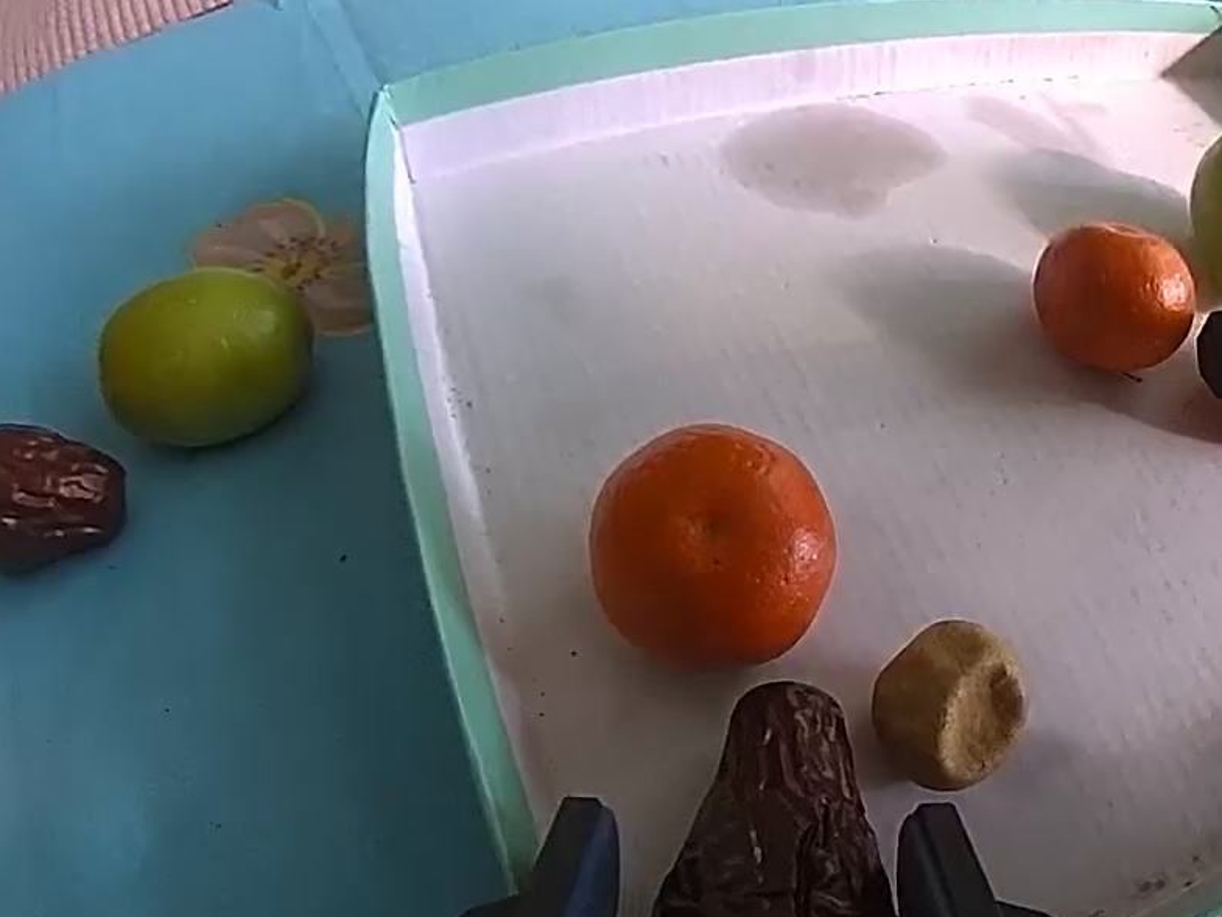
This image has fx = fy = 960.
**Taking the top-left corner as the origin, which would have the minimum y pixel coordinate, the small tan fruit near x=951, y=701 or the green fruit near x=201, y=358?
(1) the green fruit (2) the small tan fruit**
(1)

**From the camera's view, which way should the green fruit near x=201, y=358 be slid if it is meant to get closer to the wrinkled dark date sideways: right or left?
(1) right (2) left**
(1)

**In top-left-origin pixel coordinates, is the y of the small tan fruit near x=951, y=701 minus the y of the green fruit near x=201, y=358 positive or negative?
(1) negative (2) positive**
(2)

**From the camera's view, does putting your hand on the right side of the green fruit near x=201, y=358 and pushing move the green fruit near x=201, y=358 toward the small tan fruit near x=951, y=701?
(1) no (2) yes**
(1)

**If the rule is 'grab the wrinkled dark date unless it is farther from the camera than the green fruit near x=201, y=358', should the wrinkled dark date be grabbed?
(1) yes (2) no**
(1)

